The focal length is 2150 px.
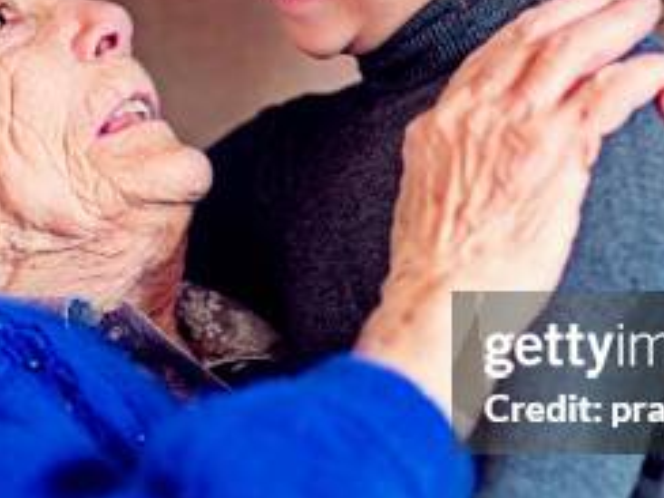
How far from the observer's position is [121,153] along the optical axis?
1.37 metres

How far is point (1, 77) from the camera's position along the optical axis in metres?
1.38

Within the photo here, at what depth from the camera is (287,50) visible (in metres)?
1.78

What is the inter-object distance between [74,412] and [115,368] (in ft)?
0.17

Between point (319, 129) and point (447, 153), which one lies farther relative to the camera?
point (319, 129)

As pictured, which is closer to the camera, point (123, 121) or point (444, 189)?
point (444, 189)

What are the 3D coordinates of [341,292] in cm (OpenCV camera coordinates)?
(1, 3, 131)

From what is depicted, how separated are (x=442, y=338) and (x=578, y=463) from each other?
11 centimetres

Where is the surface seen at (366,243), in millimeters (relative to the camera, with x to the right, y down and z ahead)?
(20, -3, 1293)

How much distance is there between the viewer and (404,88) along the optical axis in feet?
4.42

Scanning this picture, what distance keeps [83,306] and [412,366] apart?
1.06 feet

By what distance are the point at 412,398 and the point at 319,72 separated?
0.74 m

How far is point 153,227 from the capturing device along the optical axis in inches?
54.5

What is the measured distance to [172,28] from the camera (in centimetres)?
176

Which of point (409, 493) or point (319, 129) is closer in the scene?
point (409, 493)

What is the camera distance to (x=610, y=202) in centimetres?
117

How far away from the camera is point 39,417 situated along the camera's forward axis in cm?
120

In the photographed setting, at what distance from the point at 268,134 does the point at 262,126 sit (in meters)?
0.02

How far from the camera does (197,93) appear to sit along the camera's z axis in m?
1.75

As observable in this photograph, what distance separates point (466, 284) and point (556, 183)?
7 cm

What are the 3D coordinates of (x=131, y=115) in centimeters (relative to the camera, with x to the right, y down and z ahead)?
(-13, -9, 140)
